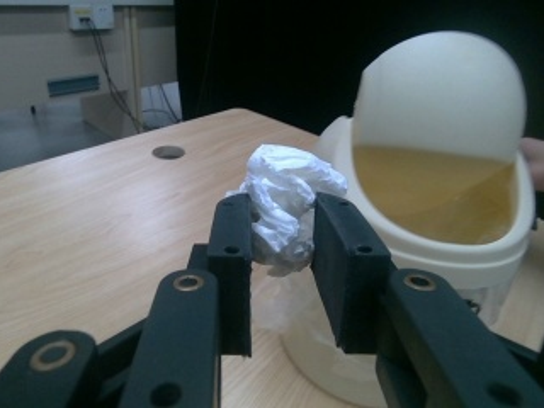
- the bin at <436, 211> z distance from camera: 26.1cm.
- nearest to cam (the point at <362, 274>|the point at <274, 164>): The point at <362, 274>.
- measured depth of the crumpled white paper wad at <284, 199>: 11.1cm.
